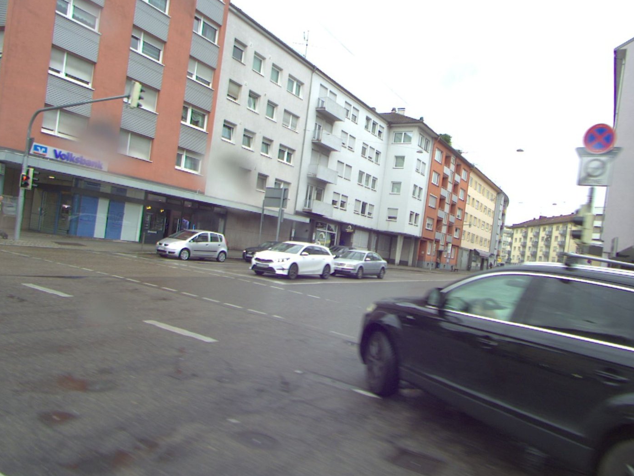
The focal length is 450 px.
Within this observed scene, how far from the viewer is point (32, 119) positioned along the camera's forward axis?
19.7 m

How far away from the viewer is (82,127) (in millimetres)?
23796

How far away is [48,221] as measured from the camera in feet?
91.0

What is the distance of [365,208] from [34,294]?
44.1 meters

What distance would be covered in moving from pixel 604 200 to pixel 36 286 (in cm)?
3019

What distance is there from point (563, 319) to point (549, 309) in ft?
1.04

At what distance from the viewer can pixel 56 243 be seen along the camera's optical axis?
21.2 m

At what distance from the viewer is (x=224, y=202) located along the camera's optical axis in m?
30.5

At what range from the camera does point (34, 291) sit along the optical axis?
832 cm

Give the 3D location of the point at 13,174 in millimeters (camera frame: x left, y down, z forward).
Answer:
(15892, -3211, 24207)

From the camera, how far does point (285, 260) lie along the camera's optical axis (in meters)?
17.6

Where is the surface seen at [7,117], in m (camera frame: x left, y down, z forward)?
(13.88, -5.19, 20.78)

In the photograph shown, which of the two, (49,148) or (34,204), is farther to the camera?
(34,204)

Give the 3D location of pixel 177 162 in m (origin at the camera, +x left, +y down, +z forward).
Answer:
(8.93, -4.61, 29.32)

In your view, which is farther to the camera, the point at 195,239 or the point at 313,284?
the point at 195,239

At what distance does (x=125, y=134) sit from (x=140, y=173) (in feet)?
7.08

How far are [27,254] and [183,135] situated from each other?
15.0 m

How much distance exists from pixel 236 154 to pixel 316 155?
1061 cm

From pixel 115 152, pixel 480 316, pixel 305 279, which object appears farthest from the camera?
pixel 115 152

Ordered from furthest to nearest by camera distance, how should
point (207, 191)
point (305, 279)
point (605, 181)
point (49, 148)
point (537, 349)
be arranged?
1. point (207, 191)
2. point (49, 148)
3. point (305, 279)
4. point (605, 181)
5. point (537, 349)

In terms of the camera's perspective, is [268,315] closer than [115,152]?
Yes

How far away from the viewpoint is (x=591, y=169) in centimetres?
903

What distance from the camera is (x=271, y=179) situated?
36.5 m
